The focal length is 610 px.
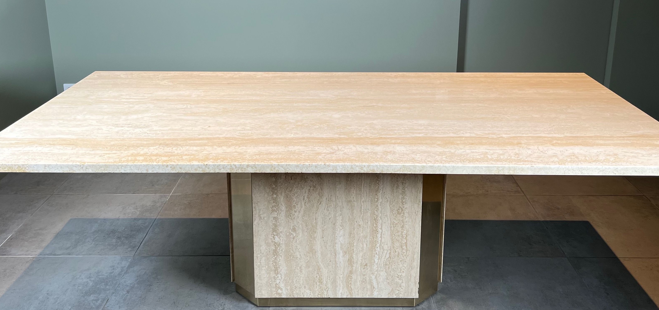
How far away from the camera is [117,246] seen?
113 inches

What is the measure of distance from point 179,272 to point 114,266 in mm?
296

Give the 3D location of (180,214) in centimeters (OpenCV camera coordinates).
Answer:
(-78, 31, 323)

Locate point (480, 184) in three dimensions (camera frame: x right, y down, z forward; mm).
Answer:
(902, 177, 3663)

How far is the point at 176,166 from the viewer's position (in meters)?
1.61

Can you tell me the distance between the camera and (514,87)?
100 inches

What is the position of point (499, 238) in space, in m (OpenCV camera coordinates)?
(0.82, 0.40, 2.94)

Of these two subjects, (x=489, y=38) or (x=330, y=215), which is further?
(x=489, y=38)

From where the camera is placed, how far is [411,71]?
4367mm

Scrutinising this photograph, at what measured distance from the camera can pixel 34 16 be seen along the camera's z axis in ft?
13.2

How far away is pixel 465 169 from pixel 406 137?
29 centimetres

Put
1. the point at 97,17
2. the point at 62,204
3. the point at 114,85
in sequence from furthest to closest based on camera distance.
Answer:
the point at 97,17, the point at 62,204, the point at 114,85

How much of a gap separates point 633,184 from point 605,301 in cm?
151

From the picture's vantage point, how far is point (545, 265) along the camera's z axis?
8.75 ft

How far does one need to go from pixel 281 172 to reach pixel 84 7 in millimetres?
2849

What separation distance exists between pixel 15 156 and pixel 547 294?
1960mm

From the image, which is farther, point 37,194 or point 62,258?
point 37,194

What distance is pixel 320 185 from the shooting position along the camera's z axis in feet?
6.88

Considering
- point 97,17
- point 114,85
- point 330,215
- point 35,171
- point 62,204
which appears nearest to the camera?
point 35,171

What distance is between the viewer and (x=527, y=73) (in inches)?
111

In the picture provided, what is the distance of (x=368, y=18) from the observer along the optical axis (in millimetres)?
4218

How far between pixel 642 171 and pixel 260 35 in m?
3.09

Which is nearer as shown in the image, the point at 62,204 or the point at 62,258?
the point at 62,258
